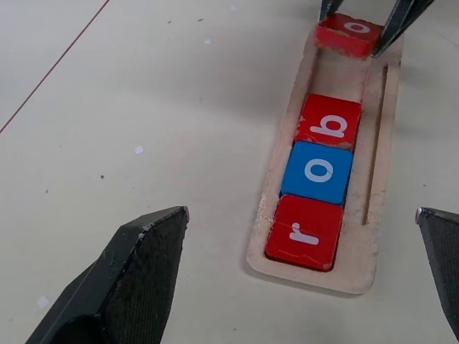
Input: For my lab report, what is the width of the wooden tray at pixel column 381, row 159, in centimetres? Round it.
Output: About 6 cm.
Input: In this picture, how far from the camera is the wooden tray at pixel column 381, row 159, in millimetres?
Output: About 172 mm.
